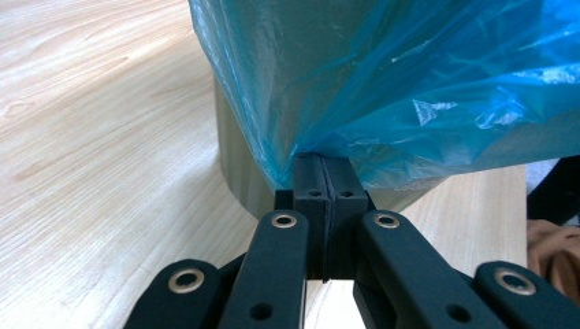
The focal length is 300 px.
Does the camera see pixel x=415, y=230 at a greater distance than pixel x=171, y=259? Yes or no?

no

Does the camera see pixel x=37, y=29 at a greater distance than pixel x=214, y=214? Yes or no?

yes

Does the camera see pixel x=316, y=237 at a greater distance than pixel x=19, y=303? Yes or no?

no

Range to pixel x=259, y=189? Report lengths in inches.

7.4 in

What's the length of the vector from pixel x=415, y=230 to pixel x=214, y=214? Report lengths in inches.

6.6 in

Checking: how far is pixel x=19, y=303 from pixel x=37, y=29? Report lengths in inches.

10.5 in

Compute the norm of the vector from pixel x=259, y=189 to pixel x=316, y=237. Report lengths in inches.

4.3 in

